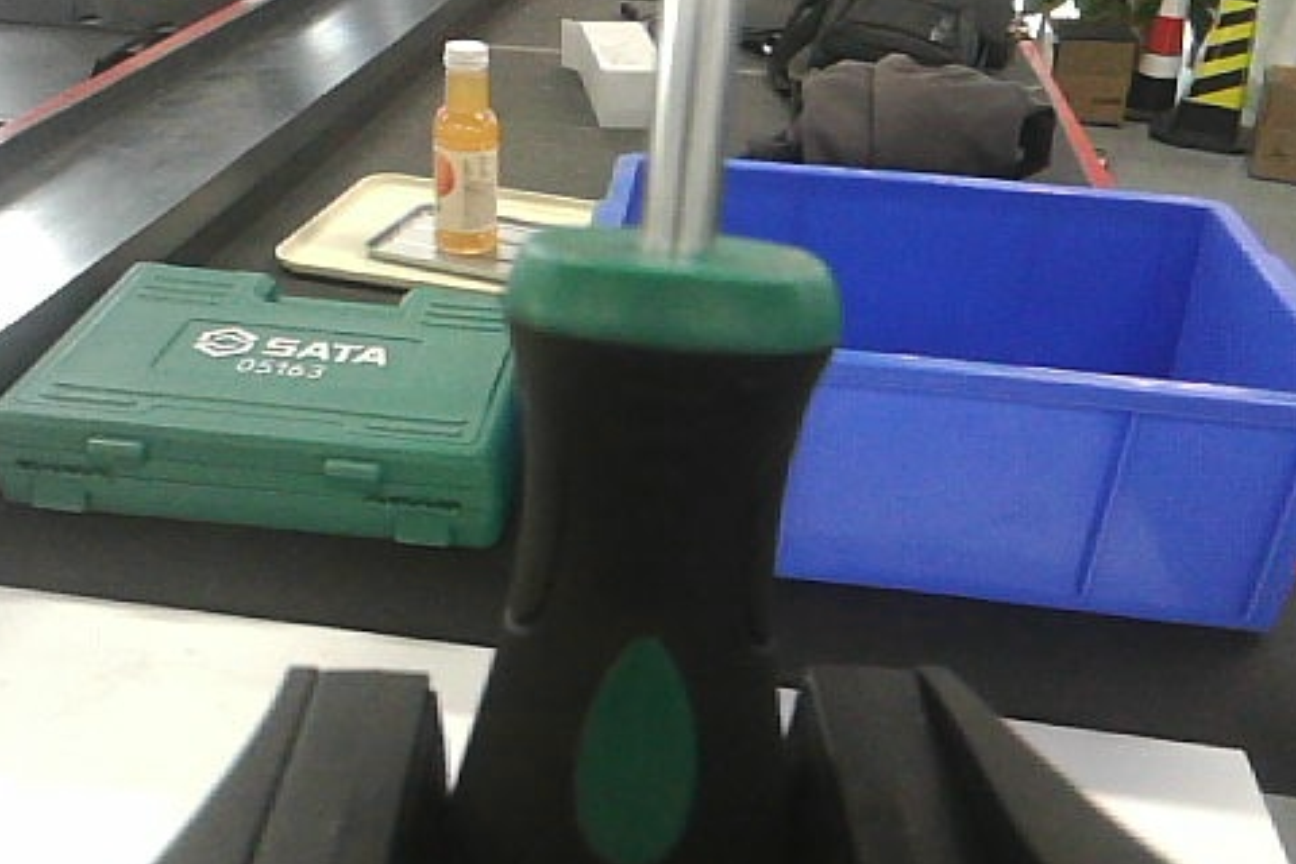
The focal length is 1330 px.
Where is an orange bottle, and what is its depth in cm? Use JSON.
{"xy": [468, 128], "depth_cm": 123.2}
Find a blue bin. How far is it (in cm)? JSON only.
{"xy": [1086, 406], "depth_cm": 76.1}
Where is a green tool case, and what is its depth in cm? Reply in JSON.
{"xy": [203, 398], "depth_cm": 88.5}
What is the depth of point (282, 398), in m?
0.890
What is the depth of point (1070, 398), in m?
0.756
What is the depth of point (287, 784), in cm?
9.3
